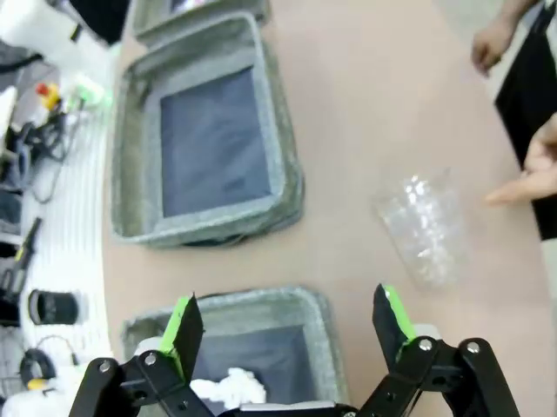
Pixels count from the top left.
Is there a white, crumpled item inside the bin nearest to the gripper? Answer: Yes, a white, crumpled item is inside that bin.
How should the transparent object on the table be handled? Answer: It should be grasped gently, with light pressure, because it appears thin and could be crushed.
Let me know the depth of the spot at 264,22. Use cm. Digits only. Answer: 45.8
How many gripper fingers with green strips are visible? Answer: Two gripper fingers with green strips are visible.
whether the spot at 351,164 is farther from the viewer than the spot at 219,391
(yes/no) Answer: Yes
